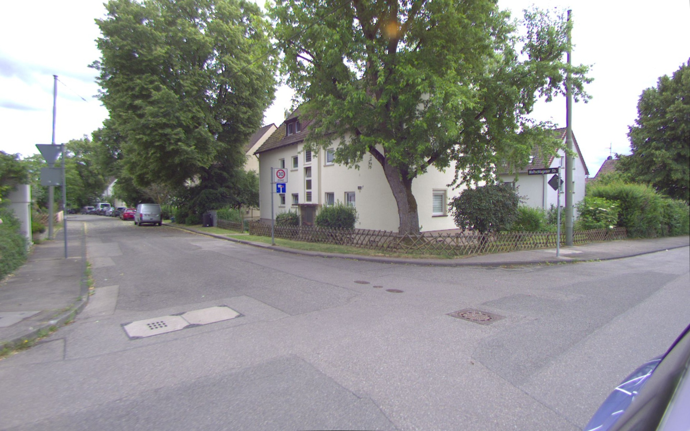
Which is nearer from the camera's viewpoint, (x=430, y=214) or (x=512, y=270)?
(x=512, y=270)

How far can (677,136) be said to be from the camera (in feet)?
117

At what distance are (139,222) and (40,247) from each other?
17523 mm

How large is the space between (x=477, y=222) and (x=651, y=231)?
1859 centimetres

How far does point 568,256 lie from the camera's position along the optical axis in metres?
11.8

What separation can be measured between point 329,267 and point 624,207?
2082 centimetres

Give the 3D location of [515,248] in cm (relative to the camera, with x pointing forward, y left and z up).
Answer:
(1360, -667, -136)

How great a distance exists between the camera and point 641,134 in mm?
34907

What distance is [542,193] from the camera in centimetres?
3937

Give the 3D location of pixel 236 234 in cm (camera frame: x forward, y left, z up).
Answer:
(1968, 574, -122)

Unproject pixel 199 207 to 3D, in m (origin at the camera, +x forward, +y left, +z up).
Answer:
(30.18, 11.89, 0.36)

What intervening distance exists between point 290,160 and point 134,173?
44.6ft

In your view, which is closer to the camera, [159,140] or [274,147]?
[159,140]

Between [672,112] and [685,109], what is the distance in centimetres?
86

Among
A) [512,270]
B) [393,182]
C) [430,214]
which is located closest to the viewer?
[512,270]

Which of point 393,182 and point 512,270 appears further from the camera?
point 393,182

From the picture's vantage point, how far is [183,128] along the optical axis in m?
24.1

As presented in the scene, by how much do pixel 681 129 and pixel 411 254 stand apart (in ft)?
120

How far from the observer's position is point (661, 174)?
33270 millimetres

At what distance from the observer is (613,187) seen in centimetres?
2151

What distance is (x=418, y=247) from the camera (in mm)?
12341

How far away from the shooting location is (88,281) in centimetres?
748

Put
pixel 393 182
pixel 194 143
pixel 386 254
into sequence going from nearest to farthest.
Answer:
pixel 386 254
pixel 393 182
pixel 194 143
